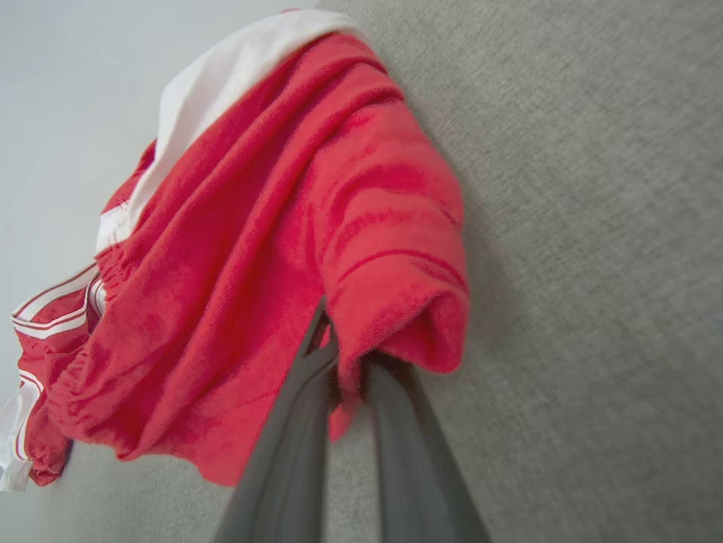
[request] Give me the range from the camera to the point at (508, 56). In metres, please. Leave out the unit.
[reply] 0.11
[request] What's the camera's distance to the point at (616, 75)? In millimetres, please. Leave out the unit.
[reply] 91
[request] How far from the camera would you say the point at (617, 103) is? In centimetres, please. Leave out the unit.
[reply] 9
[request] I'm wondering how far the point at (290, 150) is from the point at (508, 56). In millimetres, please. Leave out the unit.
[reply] 71
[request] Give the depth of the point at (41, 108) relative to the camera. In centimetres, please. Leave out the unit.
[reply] 42
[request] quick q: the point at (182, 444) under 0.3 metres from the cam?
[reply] Yes.
